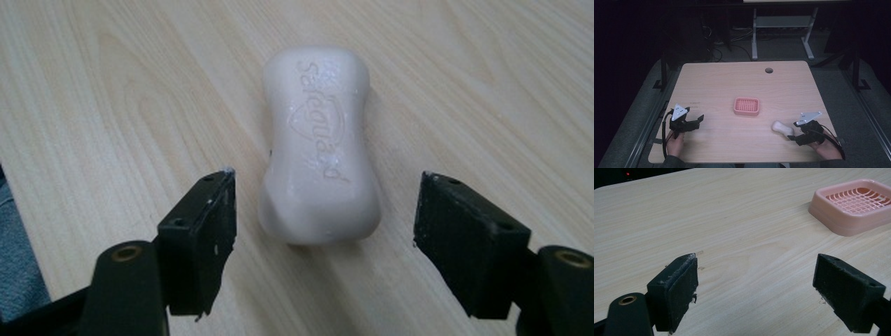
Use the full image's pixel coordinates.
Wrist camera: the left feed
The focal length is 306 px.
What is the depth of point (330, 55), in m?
0.137
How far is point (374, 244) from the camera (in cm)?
14.1
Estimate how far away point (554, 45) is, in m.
0.181
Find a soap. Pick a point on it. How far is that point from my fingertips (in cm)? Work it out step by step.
Where the fingertips would meet: at (320, 185), depth ≈ 11.2 cm
Soap: at (319, 147), depth ≈ 12.2 cm
Ahead = object depth − fingertip depth = 12.2 − 11.2 = 1.0 cm
Right of the fingertips ≈ 0.1 cm
Down from the fingertips ≈ -1.5 cm
Total distance = √(ahead² + right² + down²) = √(1.0² + 0.1² + (-1.5)²) = 1.8 cm
